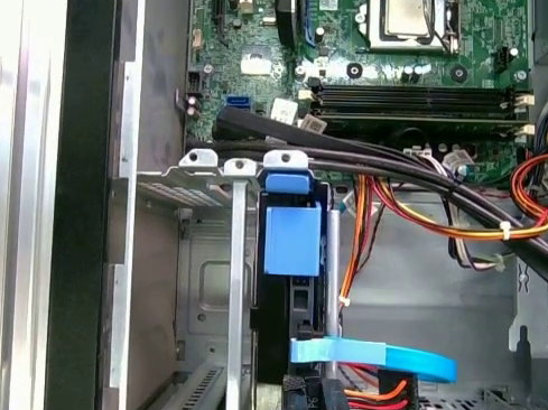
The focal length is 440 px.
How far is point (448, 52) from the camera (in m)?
0.316
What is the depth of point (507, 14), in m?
0.320
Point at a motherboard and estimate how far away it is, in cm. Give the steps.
Pixel: (395, 47)
Opposite edges: (188, 64), (529, 64)
Size in the image = 529 - 188 = 341 px
Real size ~ 24.6 cm
Distance from the camera = focal length * real size / size in the image = 440 * 24.6 / 341 = 31.7 cm
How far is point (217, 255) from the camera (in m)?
0.323
